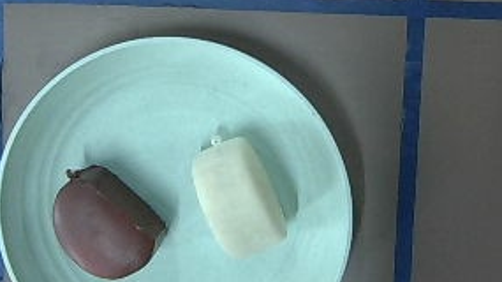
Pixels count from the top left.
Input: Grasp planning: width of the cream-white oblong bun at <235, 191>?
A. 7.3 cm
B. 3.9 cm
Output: B. 3.9 cm
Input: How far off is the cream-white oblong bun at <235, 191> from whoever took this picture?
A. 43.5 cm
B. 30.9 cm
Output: A. 43.5 cm
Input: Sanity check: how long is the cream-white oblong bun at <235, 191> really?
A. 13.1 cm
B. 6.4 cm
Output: B. 6.4 cm
